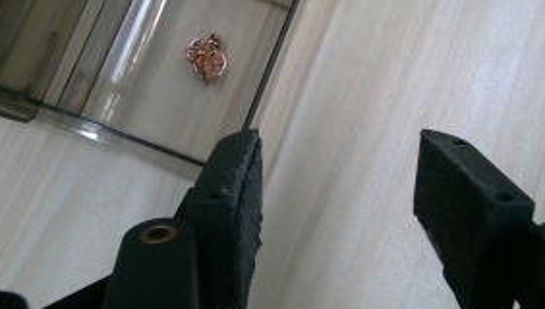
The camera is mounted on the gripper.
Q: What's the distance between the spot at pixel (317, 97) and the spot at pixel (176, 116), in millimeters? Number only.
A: 57
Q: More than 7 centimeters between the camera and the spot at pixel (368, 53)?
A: yep
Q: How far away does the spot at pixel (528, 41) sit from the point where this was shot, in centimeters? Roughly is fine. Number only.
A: 17
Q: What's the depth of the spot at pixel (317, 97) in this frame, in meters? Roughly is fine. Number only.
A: 0.17
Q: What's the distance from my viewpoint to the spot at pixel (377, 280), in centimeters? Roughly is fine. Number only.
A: 16
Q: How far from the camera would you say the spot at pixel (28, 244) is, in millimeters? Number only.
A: 167
